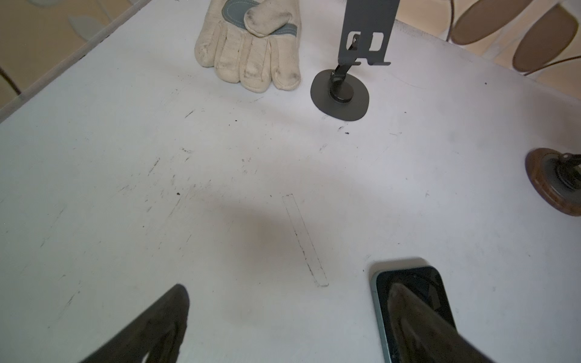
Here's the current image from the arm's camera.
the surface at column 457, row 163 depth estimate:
26.5 centimeters
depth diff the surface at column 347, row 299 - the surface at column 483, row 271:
-2.9 centimeters
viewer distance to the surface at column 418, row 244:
21.6 centimeters
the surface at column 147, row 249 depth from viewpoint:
17.7 centimeters
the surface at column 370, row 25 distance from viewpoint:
21.0 centimeters
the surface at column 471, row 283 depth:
20.8 centimeters
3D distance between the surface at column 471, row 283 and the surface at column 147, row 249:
31.5 centimeters
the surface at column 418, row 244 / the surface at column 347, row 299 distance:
9.7 centimeters
